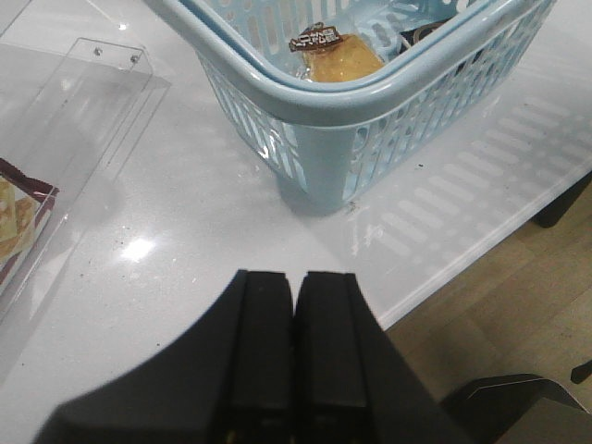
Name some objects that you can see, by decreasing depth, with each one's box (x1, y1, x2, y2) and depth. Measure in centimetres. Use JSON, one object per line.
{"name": "clear plastic box", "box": [0, 0, 162, 322], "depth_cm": 48.2}
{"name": "snack package", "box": [399, 19, 448, 54], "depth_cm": 44.7}
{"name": "snack package", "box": [290, 23, 384, 82], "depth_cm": 41.2}
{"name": "snack package", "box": [0, 158, 58, 294], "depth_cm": 38.5}
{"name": "light blue plastic basket", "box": [145, 0, 555, 209], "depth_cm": 28.8}

